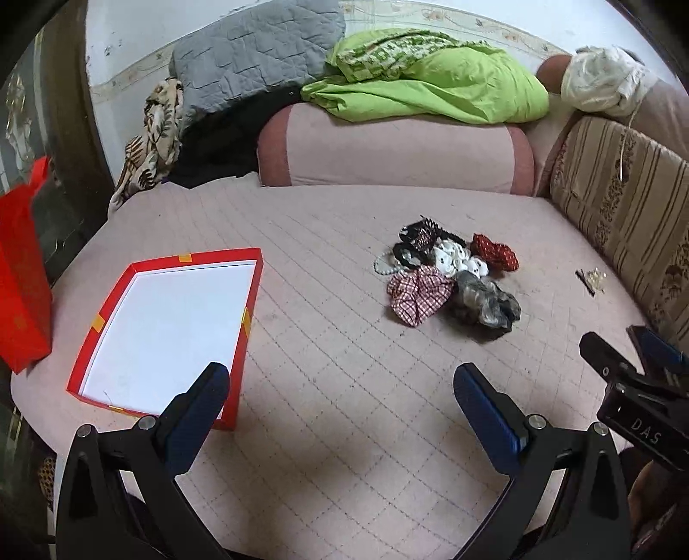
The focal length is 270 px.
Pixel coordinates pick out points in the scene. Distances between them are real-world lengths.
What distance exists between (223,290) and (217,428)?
0.198m

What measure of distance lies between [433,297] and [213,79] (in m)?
0.843

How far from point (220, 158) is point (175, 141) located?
21.0 cm

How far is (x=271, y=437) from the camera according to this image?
0.210 metres

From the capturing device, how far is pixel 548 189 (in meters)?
0.595

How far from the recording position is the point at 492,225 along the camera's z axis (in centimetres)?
46.8

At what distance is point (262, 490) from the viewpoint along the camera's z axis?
173 millimetres

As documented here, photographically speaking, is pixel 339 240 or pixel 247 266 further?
pixel 339 240

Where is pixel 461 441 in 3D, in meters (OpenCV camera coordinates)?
(0.112, 0.144, 0.200)

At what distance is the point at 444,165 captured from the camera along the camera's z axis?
595 mm

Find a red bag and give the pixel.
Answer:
[22,276]

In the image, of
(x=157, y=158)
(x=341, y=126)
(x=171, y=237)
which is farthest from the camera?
(x=157, y=158)

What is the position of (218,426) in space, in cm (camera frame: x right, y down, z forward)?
(-11.5, 12.7, 20.1)

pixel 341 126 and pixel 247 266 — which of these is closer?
pixel 247 266

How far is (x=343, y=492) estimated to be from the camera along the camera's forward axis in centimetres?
17.5

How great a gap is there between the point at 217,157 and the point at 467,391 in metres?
0.816

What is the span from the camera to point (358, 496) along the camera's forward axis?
0.172 m

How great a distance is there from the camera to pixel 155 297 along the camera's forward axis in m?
0.337
